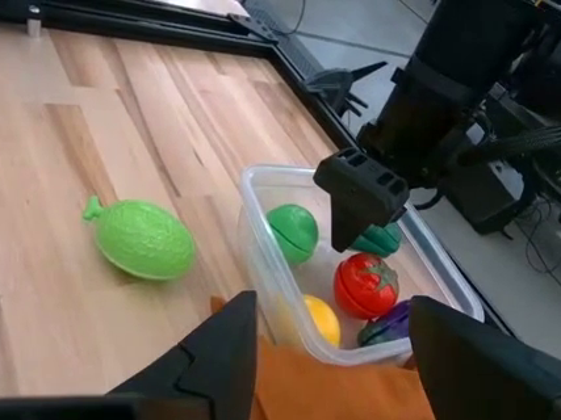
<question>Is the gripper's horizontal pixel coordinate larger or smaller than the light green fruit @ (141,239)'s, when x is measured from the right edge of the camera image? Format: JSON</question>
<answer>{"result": "smaller"}</answer>
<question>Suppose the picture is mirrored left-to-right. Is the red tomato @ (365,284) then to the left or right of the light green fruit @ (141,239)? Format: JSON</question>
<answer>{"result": "left"}</answer>
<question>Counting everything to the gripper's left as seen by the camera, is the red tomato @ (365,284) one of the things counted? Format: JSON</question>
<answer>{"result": "no"}</answer>
